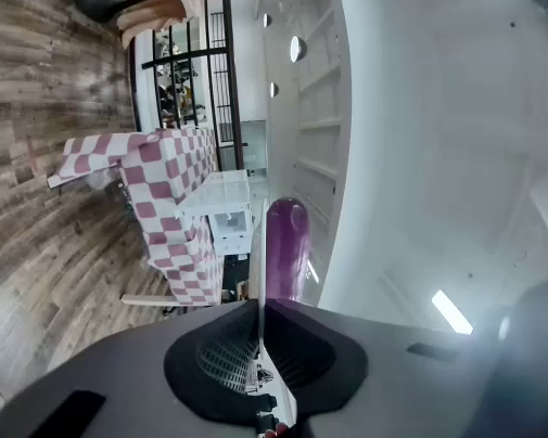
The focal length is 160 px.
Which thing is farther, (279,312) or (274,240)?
(274,240)

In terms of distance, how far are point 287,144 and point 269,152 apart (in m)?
0.674

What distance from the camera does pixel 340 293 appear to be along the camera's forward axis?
2.948 meters

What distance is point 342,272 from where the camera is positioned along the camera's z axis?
8.637ft

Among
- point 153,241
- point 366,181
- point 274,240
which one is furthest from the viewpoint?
point 366,181

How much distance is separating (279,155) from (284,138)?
631 millimetres

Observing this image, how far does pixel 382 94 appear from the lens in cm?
136.1

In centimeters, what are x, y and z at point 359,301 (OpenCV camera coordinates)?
(191.5, 182.1, 322.4)

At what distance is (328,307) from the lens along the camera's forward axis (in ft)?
10.449

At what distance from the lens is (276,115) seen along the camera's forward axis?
496.8 centimetres

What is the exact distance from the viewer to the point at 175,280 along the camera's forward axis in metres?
0.733

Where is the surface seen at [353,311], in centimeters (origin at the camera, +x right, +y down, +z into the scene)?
(189.7, 217.5, 341.7)

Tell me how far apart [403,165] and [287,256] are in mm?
2400

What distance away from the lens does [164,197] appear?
0.503 metres

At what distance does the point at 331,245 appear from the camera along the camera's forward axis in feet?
7.686

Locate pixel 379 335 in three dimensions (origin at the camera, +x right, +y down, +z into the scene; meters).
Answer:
(0.045, 0.049, 0.055)

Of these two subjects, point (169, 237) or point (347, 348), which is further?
point (169, 237)

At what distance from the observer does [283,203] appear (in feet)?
0.433

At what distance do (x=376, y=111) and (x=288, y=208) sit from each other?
207.2 cm

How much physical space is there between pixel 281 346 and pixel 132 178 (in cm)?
64.5

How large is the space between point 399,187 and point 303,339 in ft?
8.257

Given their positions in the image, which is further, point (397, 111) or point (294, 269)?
point (397, 111)

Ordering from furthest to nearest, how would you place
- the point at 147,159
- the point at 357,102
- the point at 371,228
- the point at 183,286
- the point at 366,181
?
the point at 371,228, the point at 366,181, the point at 357,102, the point at 183,286, the point at 147,159
